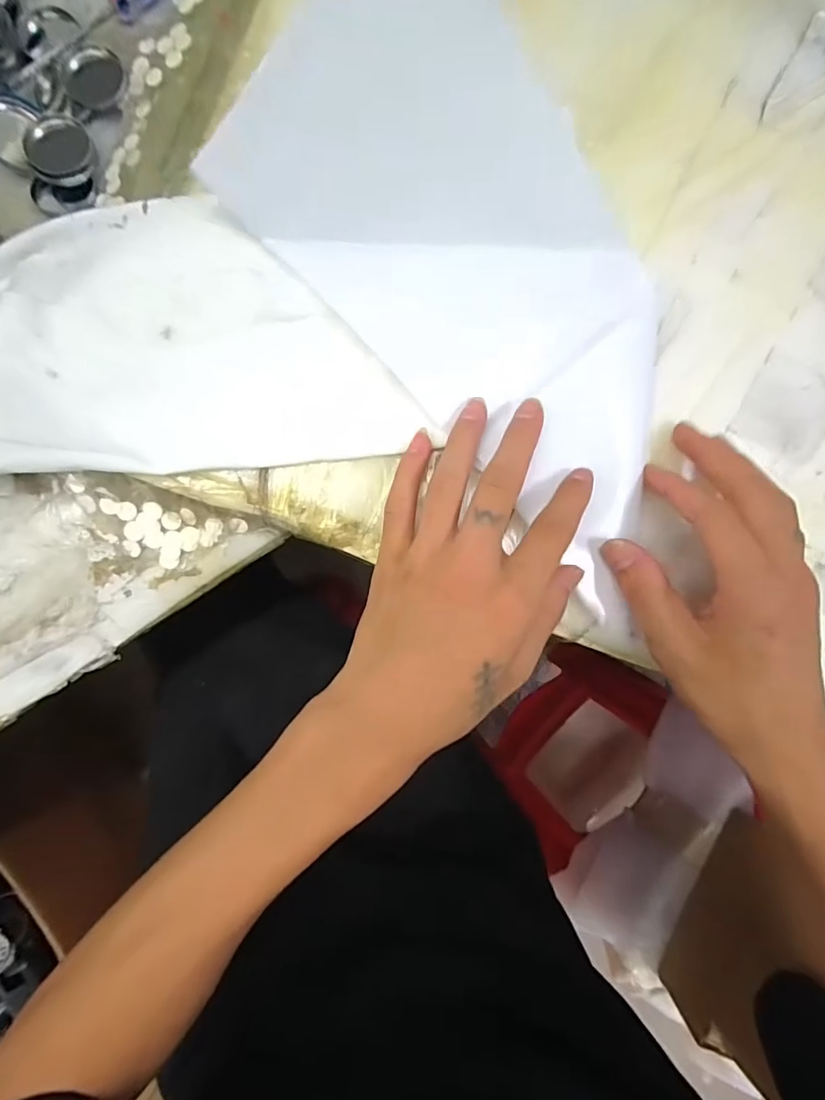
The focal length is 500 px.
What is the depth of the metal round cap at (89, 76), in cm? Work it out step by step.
Edge pixels: (94, 45), (94, 115)
Actual size ≈ 3.5 cm
Size in the image = 115 - 45 = 70 px
Distance = focal length · actual size / size in the image = 500 · 3.5 / 70 = 25.0 cm
